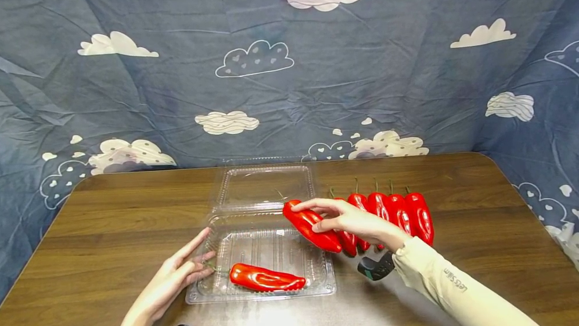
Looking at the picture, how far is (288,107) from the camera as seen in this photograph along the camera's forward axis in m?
0.572

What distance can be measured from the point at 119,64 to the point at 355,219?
1.621ft

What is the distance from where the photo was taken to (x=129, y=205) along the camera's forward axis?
61.4 cm

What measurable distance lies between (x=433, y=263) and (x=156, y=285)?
0.380m

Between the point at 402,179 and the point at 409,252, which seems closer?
the point at 409,252

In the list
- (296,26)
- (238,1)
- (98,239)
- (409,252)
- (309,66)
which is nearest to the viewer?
(409,252)

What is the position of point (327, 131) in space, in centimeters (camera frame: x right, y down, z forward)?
(8.6, -7.8, 62.1)

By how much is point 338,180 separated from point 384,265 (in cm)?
28.5

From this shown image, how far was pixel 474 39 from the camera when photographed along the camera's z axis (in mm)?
444

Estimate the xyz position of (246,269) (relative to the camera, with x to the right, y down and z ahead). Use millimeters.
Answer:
(-71, 196, 478)

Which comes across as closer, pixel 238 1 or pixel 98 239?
pixel 238 1

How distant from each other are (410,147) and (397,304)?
36.9 cm

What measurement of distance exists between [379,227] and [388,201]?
0.187m

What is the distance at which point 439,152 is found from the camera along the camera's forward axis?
26.79 inches

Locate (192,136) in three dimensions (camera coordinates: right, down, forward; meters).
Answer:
(-0.208, -0.063, 0.611)

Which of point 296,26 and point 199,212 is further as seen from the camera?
point 199,212

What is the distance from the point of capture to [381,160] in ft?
2.250

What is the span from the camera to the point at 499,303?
1.036 ft

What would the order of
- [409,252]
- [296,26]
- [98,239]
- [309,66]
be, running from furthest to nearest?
[98,239] → [309,66] → [296,26] → [409,252]

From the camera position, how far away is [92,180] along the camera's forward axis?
2.208 feet

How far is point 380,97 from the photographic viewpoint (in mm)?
551

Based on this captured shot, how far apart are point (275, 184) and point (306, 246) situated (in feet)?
0.570

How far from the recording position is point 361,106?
0.567 metres
